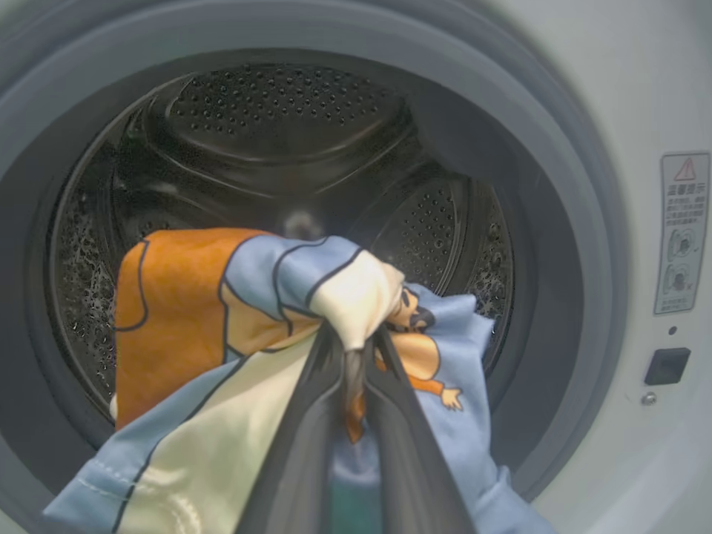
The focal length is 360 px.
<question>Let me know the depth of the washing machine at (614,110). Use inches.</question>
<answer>5.9 in</answer>
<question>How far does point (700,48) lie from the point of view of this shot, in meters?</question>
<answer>0.143 m</answer>
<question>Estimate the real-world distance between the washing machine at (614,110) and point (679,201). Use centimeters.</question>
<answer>6.0 cm</answer>
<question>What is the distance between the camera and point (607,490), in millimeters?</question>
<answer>240 mm</answer>
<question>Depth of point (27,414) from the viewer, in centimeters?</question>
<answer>16.2 cm</answer>
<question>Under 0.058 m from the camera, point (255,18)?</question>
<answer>no</answer>
